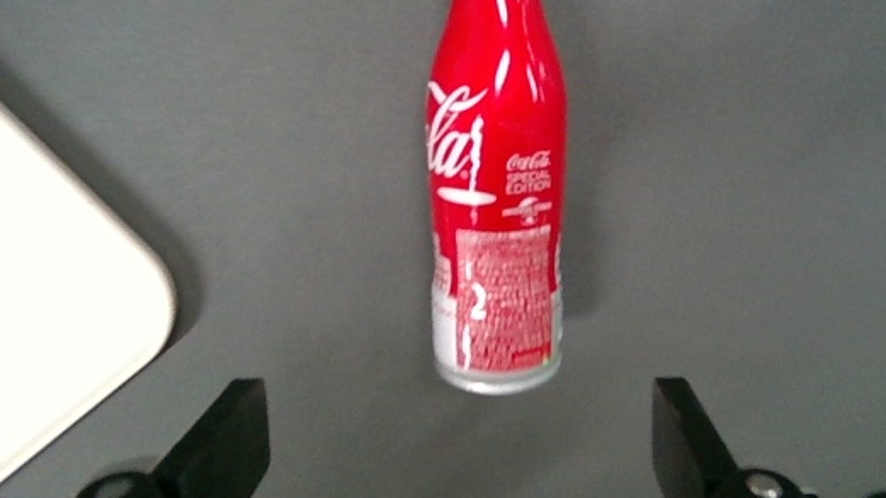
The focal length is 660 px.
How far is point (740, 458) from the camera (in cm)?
31.6
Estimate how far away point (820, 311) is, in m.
0.301
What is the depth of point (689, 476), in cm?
10.6
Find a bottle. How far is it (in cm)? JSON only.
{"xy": [495, 96], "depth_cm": 21.9}
